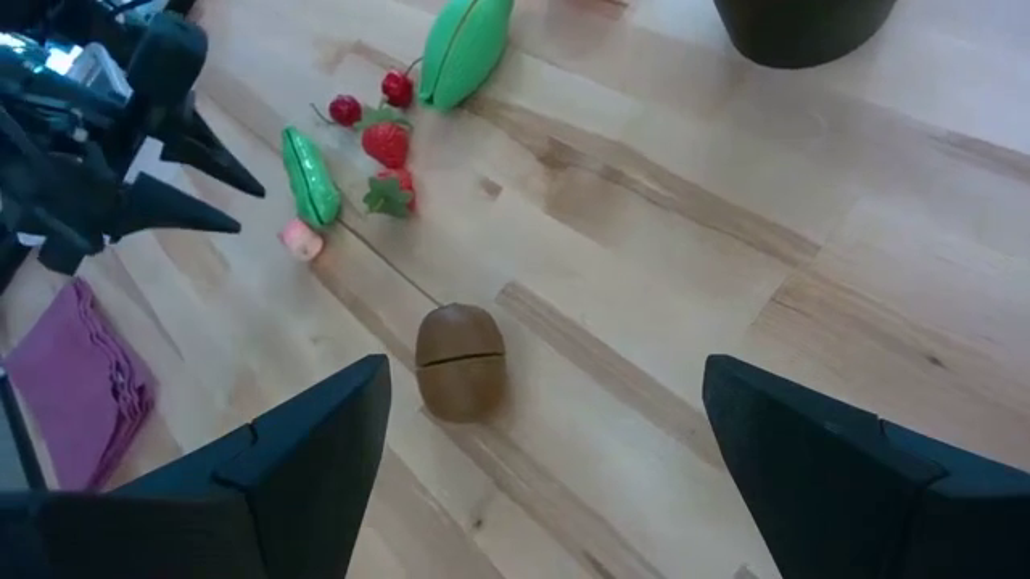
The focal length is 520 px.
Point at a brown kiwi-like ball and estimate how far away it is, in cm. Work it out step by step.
Position in the image: (459, 348)
Edges: (456, 304), (465, 421)
Apparent span = sqrt((465 - 456)^2 + (421 - 304)^2) = 117 px
Real span ≈ 6.3 cm
Distance from the camera = focal length * real span / apparent span = 520 * 6.3 / 117 = 28.0 cm
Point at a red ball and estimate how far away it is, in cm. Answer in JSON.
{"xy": [398, 87], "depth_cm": 38.6}
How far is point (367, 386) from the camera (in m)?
0.088
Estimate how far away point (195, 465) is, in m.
0.061
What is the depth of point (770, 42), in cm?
26.2
